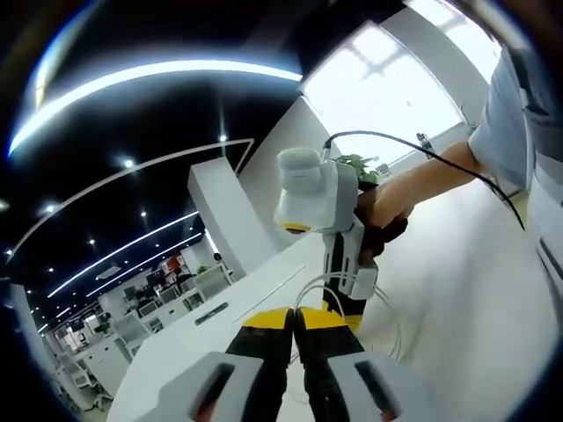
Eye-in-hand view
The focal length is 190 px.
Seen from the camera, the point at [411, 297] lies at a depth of 0.17 metres.
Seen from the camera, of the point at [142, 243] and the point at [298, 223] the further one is the point at [142, 243].
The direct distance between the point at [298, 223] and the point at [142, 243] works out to 5.81 metres.
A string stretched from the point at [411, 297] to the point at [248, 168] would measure 3.85 metres.
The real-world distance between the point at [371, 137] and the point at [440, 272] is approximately 2.27 metres.
